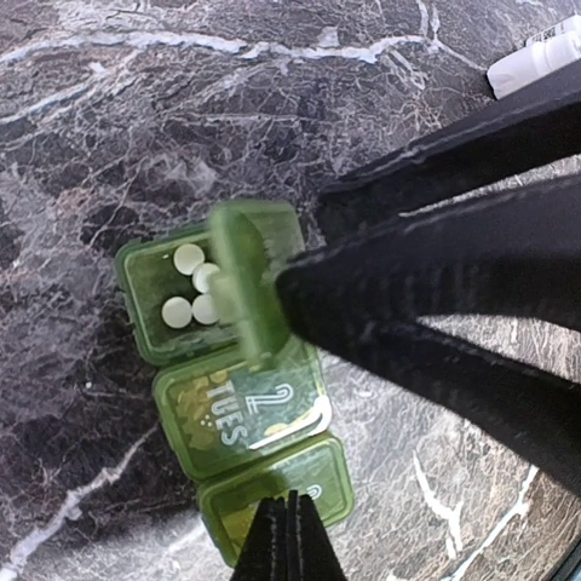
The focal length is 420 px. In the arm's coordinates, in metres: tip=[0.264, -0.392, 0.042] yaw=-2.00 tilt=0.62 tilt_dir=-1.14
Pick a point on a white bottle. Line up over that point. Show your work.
White bottle: pixel (539, 59)
Spot straight below the gripper: (247, 472)
Error right in the image ≈ 0.123 m
Error up in the image ≈ 0.156 m
Image right, in the arm's axes = (cos(yaw), sin(yaw)) = (cos(-2.00), sin(-2.00)) = (-0.416, -0.909)
Image up, in the arm's axes = (-sin(yaw), cos(yaw)) = (0.909, -0.416)
Move = error right × image right + error up × image up = 0.123 × (-0.416, -0.909) + 0.156 × (0.909, -0.416) = (0.091, -0.177) m
Goal = tip + move = (0.264, -0.392) + (0.091, -0.177) = (0.355, -0.569) m
Distance to move = √(0.091² + (-0.177)²) = 0.199 m
Already lined up (within 0.02 m)? 0.199 ≥ 0.02, so no
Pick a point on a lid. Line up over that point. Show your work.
Lid: pixel (230, 414)
Spot straight below the gripper: (247, 472)
Error right in the image ≈ -0.013 m
Error up in the image ≈ 0.026 m
Image right, in the arm's axes = (cos(yaw), sin(yaw)) = (cos(-2.00), sin(-2.00)) = (-0.416, -0.909)
Image up, in the arm's axes = (-sin(yaw), cos(yaw)) = (0.909, -0.416)
Move = error right × image right + error up × image up = -0.013 × (-0.416, -0.909) + 0.026 × (0.909, -0.416) = (0.029, 0.001) m
Goal = tip + move = (0.264, -0.392) + (0.029, 0.001) = (0.293, -0.391) m
Distance to move = √(0.029² + 0.001²) = 0.029 m
Already lined up (within 0.02 m)? 0.029 ≥ 0.02, so no
